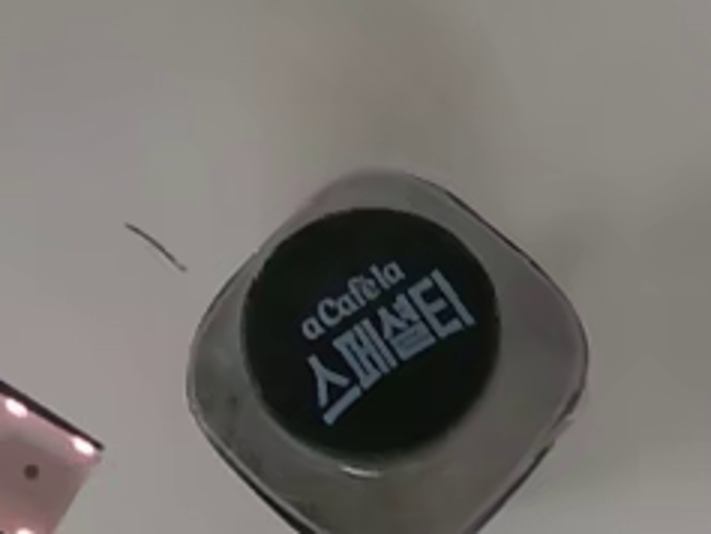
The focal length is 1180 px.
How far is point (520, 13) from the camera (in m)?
0.358
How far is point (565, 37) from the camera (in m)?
0.356
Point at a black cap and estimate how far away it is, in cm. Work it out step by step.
Pixel: (370, 316)
Endpoints: (244, 333), (499, 333)
Size in pixels = 499 − 244 = 255 px
Actual size ≈ 3.7 cm
Distance from the camera = focal length × actual size ÷ size in pixels = 1180 × 3.7 ÷ 255 = 17.1 cm
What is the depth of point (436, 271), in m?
0.175
